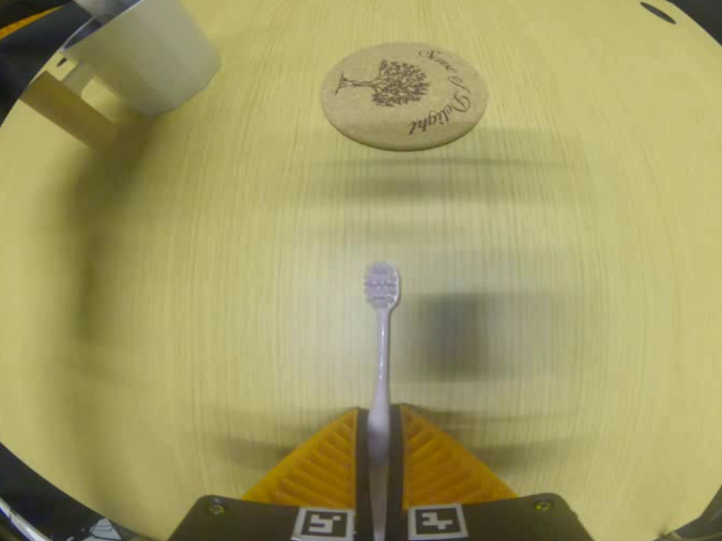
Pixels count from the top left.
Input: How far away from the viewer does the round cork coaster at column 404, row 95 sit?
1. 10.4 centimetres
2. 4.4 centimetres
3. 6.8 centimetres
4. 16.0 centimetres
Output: 4.
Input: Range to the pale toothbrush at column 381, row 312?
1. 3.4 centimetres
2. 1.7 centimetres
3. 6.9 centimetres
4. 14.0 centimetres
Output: 4.
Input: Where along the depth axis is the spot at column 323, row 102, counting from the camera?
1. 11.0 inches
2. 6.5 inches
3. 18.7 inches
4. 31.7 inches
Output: 2.
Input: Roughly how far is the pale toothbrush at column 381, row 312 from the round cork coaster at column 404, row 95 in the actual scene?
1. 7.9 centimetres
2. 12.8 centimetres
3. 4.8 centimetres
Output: 2.
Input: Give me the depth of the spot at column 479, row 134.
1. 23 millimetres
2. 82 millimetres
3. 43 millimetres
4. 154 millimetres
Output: 4.
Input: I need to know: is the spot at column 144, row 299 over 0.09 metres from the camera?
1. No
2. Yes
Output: 2.
